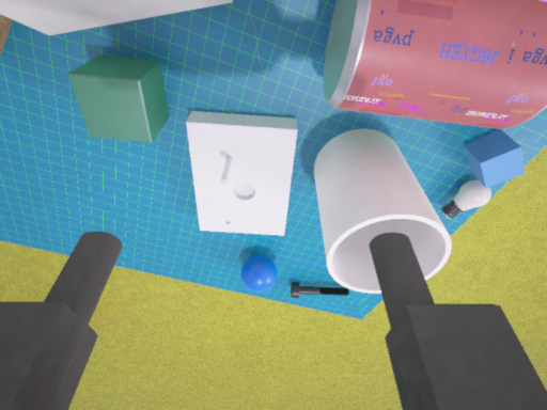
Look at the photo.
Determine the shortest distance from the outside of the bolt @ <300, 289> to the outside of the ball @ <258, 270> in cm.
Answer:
3.4 centimetres
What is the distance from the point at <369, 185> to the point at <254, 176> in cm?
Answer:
9.8 centimetres
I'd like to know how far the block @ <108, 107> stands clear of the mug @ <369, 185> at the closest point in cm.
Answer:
12.4 centimetres
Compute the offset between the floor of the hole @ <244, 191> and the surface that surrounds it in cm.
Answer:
0.6 centimetres
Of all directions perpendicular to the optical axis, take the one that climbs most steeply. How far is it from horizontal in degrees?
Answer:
40°
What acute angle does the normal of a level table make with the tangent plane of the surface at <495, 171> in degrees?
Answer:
90°
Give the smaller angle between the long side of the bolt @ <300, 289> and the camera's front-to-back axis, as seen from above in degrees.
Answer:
90°
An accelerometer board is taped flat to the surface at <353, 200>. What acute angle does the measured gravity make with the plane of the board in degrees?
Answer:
0°
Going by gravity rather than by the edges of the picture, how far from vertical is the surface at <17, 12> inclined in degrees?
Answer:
30°
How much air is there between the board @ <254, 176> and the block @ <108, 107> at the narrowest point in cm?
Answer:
1.8 centimetres
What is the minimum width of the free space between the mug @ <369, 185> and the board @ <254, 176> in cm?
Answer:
2.0 centimetres
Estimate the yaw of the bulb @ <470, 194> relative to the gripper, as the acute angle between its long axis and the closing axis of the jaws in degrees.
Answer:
56°
